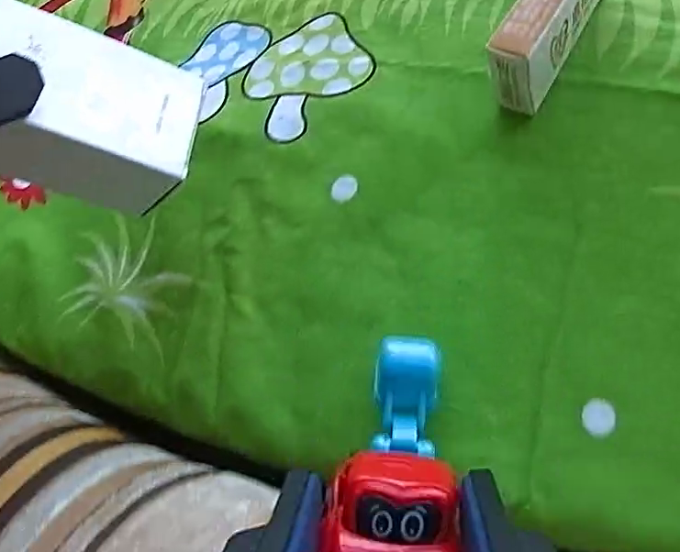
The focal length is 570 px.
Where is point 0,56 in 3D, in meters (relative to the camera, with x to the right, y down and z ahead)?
(-0.100, -0.066, 0.135)

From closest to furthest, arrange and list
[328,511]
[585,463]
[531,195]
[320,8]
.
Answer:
[328,511] → [585,463] → [531,195] → [320,8]

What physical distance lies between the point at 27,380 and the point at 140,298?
6.9cm

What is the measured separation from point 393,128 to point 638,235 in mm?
93

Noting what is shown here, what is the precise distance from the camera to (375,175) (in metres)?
0.195

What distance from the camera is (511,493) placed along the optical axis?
14.4 cm

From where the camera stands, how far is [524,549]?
8.3 cm

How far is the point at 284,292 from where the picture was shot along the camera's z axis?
0.191 meters

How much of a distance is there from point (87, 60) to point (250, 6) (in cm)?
12.6

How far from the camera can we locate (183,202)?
22.2 cm

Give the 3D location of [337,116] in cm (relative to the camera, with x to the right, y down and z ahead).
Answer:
(-0.2, -6.1, 21.0)

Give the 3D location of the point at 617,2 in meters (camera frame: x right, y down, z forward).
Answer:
(0.108, -0.115, 0.191)

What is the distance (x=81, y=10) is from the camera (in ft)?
0.970

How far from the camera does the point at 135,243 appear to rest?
0.225 meters

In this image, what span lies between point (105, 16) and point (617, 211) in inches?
11.93

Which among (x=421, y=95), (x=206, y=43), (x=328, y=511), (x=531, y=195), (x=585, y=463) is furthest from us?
(x=206, y=43)

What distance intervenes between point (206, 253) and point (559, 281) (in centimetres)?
12.6

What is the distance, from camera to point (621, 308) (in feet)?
0.497

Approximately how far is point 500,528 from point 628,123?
0.147m

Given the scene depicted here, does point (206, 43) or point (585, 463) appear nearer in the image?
point (585, 463)

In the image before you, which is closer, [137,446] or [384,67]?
[137,446]

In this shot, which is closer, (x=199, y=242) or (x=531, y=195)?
(x=531, y=195)

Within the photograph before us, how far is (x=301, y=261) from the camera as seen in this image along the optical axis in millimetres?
193
